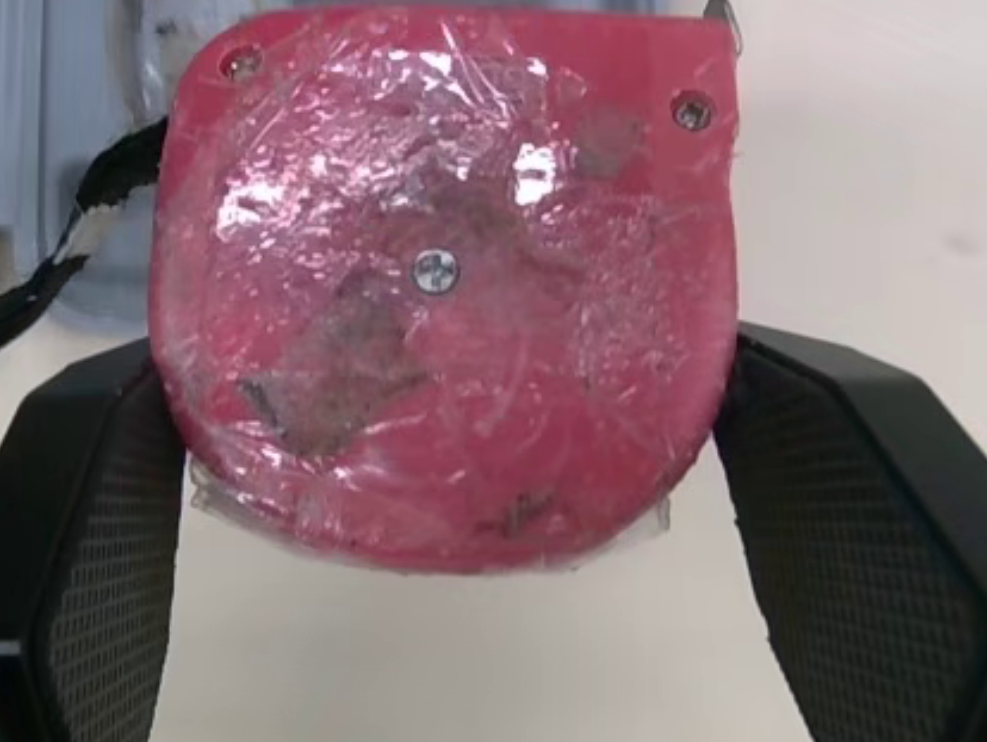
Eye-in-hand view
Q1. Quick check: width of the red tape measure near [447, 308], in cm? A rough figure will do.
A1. About 6 cm

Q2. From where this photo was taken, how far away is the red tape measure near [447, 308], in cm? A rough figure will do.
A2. About 9 cm

